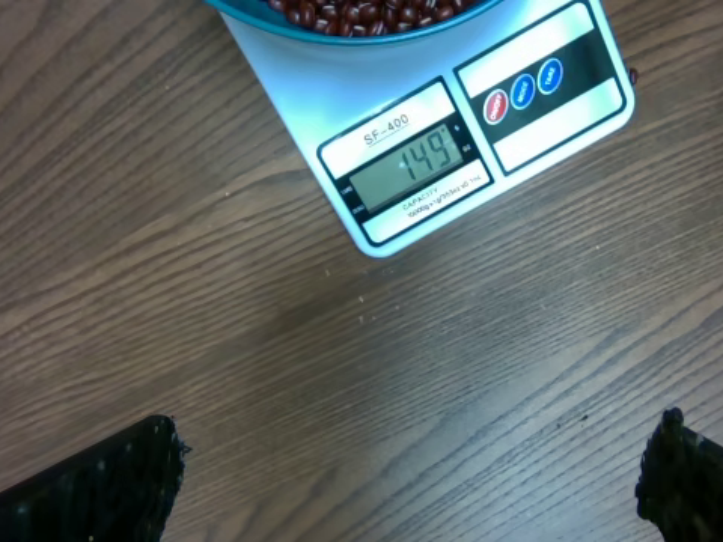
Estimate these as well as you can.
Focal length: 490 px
1. Tell me the gap between the fingertips and the white scale at column 539, row 121.
About 0.184 metres
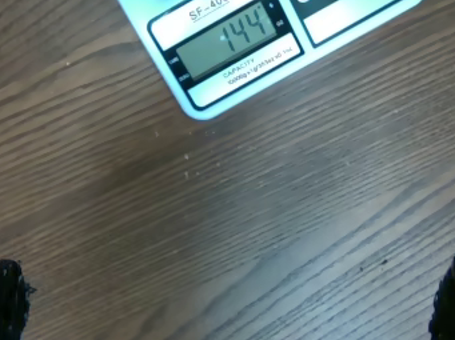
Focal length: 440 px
2. Tell me the gap between the fingertips and the white scale at column 344, row 12.
About 0.181 metres
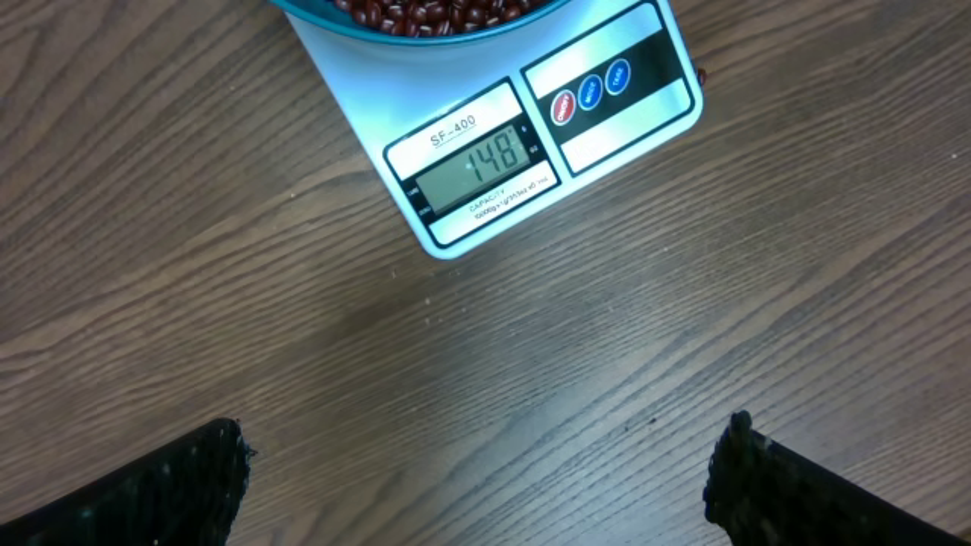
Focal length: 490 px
3. Tell me the gap between the fingertips and the white scale at column 616, row 144.
About 0.182 metres
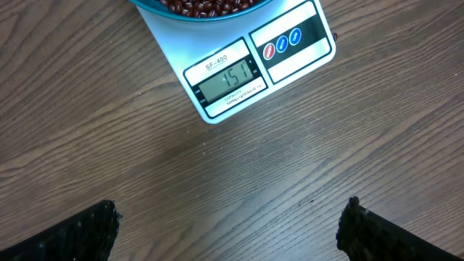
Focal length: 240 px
4. Tell me the gap between the fingertips and the scale at column 253, row 65.
About 0.170 metres
